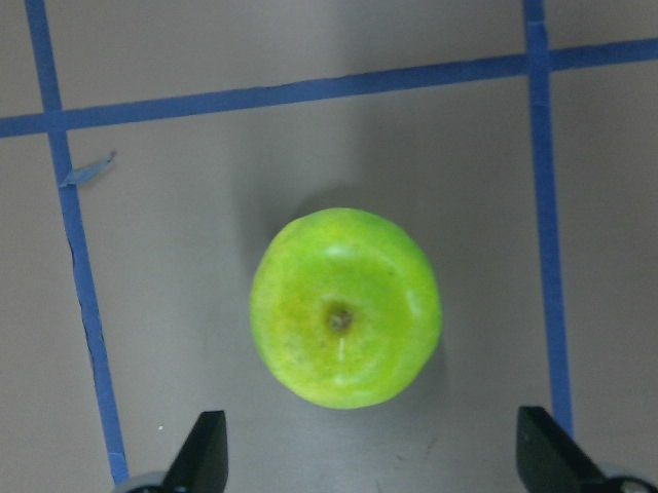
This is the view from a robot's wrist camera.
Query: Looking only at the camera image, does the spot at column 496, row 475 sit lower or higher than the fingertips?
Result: Lower.
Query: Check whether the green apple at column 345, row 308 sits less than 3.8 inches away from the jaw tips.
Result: Yes.
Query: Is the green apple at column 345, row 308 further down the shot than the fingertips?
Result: No.
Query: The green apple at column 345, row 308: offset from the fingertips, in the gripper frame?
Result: 0.3 inches left; 1.3 inches up; 0.8 inches forward.
